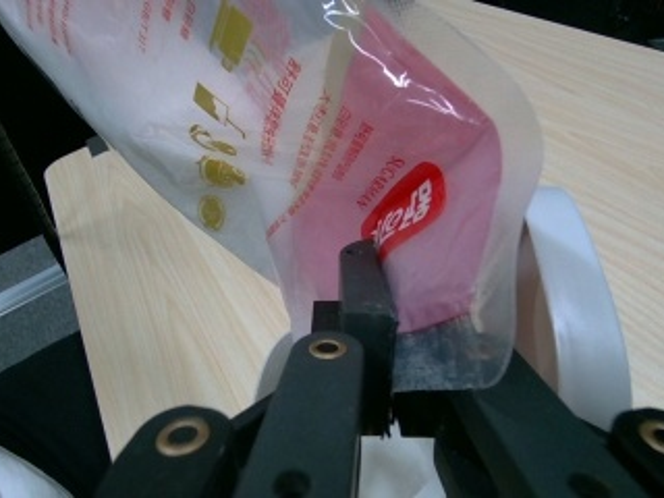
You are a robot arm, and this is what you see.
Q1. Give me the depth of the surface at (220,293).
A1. By my estimate, the surface at (220,293) is 34.5 cm from the camera.

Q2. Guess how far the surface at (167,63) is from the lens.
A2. The surface at (167,63) appears at a camera distance of 13.6 cm.

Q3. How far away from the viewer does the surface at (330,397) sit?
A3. The camera is separated from the surface at (330,397) by 6.1 cm.

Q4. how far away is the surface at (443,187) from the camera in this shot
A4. From the viewpoint of this photo, the surface at (443,187) is 8.2 cm away.

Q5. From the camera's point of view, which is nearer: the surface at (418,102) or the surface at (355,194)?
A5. Measured from the camera, the closer of the surface at (418,102) and the surface at (355,194) is the surface at (418,102).

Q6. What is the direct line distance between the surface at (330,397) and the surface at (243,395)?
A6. The Euclidean distance from the surface at (330,397) to the surface at (243,395) measures 24.1 cm.

